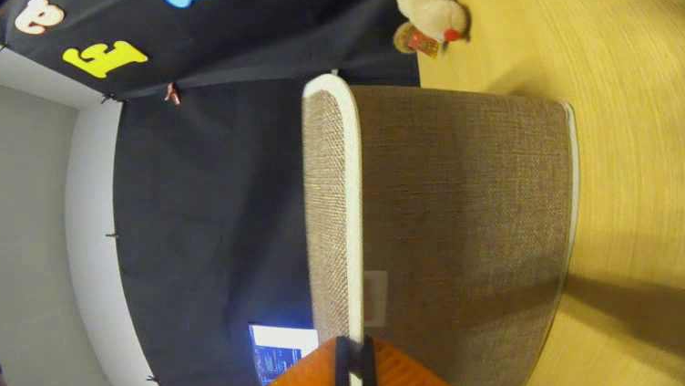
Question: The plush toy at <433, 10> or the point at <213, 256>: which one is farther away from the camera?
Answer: point at <213, 256>

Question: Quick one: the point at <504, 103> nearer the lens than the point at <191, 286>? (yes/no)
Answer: Yes.

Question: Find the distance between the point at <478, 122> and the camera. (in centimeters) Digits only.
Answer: 13.9

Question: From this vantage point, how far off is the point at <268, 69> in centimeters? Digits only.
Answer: 108.1

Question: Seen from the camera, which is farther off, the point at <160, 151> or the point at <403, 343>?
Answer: point at <160, 151>

